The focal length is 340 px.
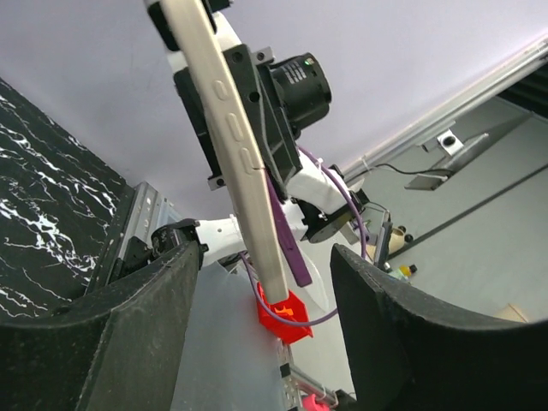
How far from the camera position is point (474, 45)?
0.700 meters

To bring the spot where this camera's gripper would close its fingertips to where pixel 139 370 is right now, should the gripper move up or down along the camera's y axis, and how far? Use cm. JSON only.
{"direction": "down", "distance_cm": 2.2}

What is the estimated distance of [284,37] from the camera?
629mm

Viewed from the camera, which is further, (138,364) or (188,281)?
(188,281)

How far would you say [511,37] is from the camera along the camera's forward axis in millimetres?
702

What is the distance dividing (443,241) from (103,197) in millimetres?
2708

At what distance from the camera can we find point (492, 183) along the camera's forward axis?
109.72 inches

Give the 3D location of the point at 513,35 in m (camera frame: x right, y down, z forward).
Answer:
(0.519, -0.365, 0.700)

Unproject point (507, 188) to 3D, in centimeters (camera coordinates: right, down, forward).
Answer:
(194.5, -15.8, 269.0)

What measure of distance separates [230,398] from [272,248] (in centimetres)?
57.8

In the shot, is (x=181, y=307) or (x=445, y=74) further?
(x=445, y=74)

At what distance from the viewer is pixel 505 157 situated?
113.02 inches

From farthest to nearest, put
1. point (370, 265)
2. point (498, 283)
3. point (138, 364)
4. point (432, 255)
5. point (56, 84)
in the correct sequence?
point (432, 255)
point (498, 283)
point (56, 84)
point (370, 265)
point (138, 364)

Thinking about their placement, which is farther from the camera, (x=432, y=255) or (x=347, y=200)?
(x=432, y=255)

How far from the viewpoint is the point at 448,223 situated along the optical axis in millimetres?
2767

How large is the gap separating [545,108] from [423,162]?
2876mm

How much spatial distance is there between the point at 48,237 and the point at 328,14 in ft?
1.978

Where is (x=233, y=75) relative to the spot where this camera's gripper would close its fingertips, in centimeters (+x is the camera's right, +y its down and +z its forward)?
(-2.2, -11.1, 8.6)

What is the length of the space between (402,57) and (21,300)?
77.3 centimetres

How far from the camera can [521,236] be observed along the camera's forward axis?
2419mm

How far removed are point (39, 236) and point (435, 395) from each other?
0.540m

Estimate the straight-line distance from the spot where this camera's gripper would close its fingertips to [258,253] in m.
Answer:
0.006

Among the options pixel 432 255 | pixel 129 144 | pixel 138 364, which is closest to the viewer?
pixel 138 364

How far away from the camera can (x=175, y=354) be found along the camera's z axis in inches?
4.52

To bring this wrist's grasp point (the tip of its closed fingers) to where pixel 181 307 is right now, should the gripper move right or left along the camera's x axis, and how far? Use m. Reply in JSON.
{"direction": "left", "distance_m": 0.029}

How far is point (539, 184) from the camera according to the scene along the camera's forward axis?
2.593m

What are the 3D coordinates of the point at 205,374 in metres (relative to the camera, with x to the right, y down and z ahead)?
(-0.111, 0.298, 0.598)
